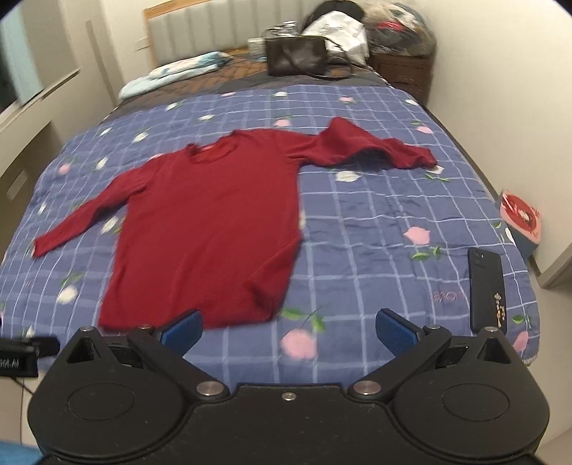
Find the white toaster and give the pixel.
can't see any white toaster
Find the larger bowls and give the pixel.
no larger bowls visible
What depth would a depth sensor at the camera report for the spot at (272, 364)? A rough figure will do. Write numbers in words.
fourteen inches
